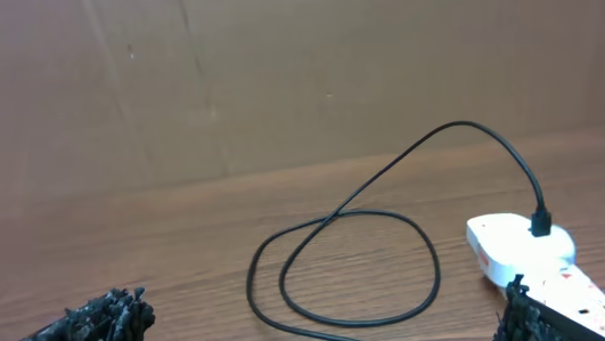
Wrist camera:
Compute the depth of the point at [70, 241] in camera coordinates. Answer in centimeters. The distance between the lens and the point at [70, 241] is 53.7 centimeters.
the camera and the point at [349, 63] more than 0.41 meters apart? Yes
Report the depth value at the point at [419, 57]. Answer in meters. The distance from the camera to the point at [419, 57] is 0.565 meters.
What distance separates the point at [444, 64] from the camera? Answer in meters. Relative to the camera, the point at [444, 64] sits at a depth of 0.568 meters.
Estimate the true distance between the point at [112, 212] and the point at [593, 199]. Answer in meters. The straight-line distance between the point at [112, 212] and the point at [593, 199] is 0.669 meters.
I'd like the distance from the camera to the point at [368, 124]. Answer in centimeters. From where the picture was taken, the point at [368, 124] is about 61.2 centimeters away.
